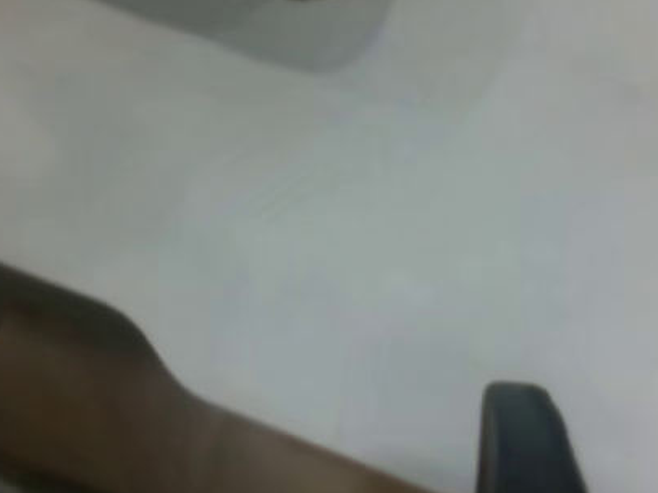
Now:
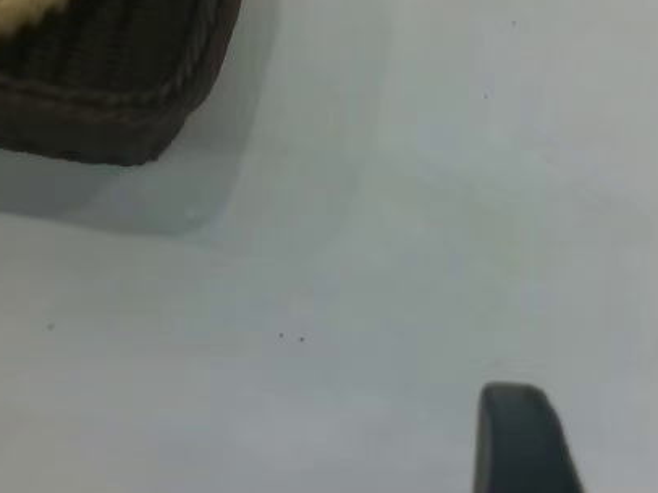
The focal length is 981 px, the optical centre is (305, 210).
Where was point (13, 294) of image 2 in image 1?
[162, 111]
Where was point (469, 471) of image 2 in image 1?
[563, 349]
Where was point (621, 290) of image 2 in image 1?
out of view
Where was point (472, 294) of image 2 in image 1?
[604, 178]
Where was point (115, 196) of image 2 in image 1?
[265, 21]
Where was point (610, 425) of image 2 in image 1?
out of view
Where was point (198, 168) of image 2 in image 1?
[350, 1]
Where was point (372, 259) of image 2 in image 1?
[510, 126]
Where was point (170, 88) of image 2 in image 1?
out of view
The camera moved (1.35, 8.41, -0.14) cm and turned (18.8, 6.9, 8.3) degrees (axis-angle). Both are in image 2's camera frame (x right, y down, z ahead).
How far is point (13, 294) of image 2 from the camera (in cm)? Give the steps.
Same point in image 1: (162, 111)
Lens distortion: small
Corrected for the turn = (162, 111) rotated by (-18.8, -6.9, -8.3) degrees = (43, 470)
Parallax in y = 470 - 294 = 176 px
Pixels from centre = 470 - 210 = 260 px
Depth = (focal length · move down - pixels from centre · move ahead) / parallax = (981 · 8.41 - 260 · (-0.14)) / 176 = (8250.21 - (-36.4)) / 176 = 8286.61 / 176 = 47.1 cm
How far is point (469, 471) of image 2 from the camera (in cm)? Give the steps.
Same point in image 1: (563, 349)
Lens distortion: small
Corrected for the turn = (563, 349) rotated by (-18.8, -6.9, -8.3) degrees = (502, 662)
Parallax in y = 662 - 471 = 191 px
Pixels from centre = 662 - 210 = 452 px
Depth = (focal length · move down - pixels from centre · move ahead) / parallax = (981 · 8.41 - 452 · (-0.14)) / 191 = (8250.21 - (-63.28)) / 191 = 8313.49 / 191 = 43.5 cm
